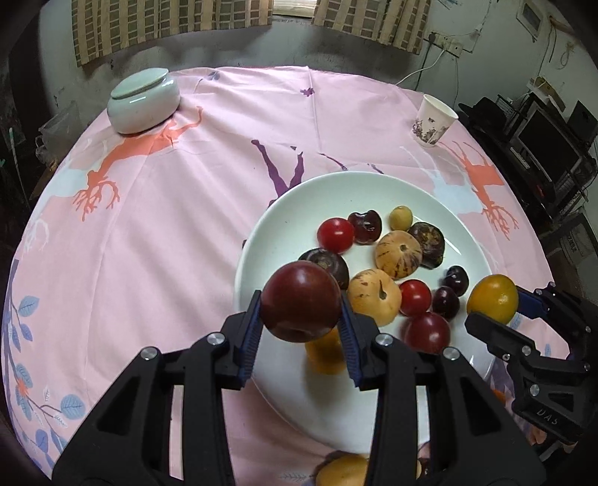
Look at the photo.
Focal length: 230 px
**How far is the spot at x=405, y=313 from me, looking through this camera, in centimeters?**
16.6

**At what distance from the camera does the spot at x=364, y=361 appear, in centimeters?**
7.1

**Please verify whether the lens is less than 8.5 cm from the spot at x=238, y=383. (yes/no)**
Yes

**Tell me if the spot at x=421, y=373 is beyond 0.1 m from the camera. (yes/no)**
No

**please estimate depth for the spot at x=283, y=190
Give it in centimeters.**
24.5

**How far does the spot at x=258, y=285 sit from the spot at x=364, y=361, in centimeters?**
10.7

